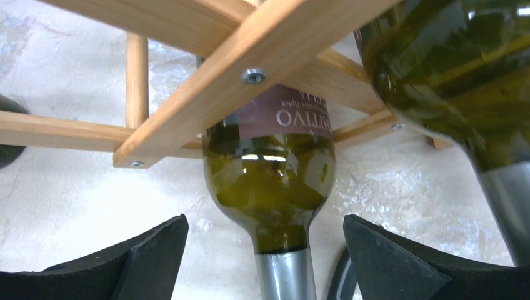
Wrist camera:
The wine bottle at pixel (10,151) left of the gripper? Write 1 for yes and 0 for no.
1
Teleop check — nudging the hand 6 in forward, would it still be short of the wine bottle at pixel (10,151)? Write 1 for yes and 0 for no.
0
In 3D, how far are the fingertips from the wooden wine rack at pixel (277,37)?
3.9 in
